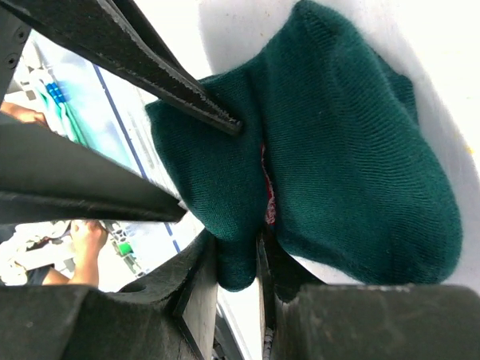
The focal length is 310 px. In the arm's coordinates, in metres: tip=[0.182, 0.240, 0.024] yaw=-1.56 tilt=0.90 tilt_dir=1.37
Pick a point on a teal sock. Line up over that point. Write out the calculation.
Teal sock: at (367, 207)
Where the gripper would land: (258, 216)
Offset right in the picture ≈ 0.052 m
Offset up in the picture ≈ 0.044 m
Picture right, in the arm's axes = (cos(yaw), sin(yaw)) = (cos(-1.56), sin(-1.56)) = (0.011, -1.000)
Picture up, in the arm's axes = (-sin(yaw), cos(yaw)) = (1.000, 0.011)
Move = offset right × picture right + offset up × picture up = 0.052 × (0.011, -1.000) + 0.044 × (1.000, 0.011) = (0.045, -0.052) m
Goal = tip + move = (0.182, 0.240) + (0.045, -0.052) = (0.227, 0.188) m
Distance to move = √(0.045² + (-0.052)²) = 0.069 m
Lined up before the move (within 0.02 m)? 0.069 ≥ 0.02, so no
